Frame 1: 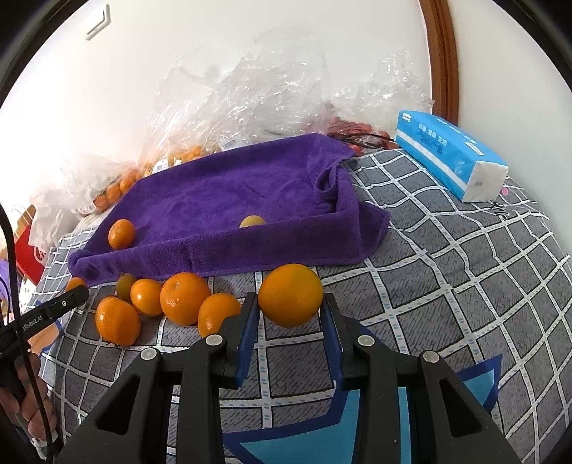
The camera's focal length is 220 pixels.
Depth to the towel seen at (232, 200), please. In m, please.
0.257 m
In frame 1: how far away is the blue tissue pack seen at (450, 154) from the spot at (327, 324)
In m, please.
0.224 m
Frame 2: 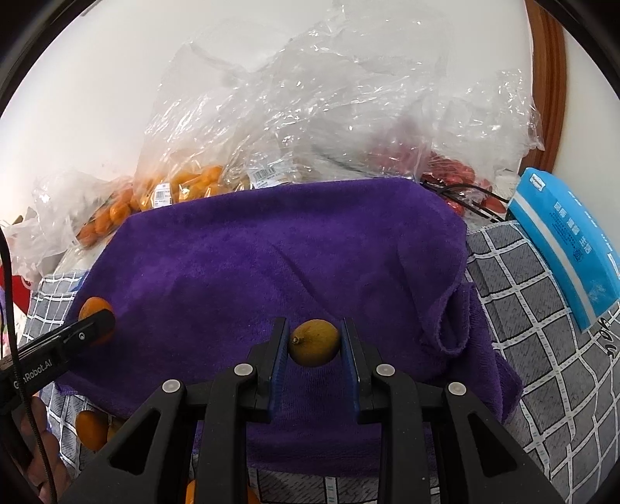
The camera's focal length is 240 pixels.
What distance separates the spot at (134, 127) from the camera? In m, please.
0.272 m
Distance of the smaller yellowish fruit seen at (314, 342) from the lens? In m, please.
0.104 m
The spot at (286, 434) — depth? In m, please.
0.102 m
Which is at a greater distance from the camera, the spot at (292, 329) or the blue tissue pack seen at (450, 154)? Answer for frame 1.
The blue tissue pack seen at (450, 154)
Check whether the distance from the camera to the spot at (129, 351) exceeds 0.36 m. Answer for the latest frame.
No
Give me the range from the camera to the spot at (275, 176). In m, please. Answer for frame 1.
0.285 m
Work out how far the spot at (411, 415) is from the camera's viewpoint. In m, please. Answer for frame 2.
0.053 m
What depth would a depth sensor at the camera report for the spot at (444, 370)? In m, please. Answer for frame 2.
0.111 m
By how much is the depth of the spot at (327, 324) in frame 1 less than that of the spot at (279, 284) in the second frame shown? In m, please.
0.080 m
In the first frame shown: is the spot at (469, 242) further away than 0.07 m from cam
Yes
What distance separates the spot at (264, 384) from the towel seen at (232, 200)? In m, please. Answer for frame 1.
0.207 m
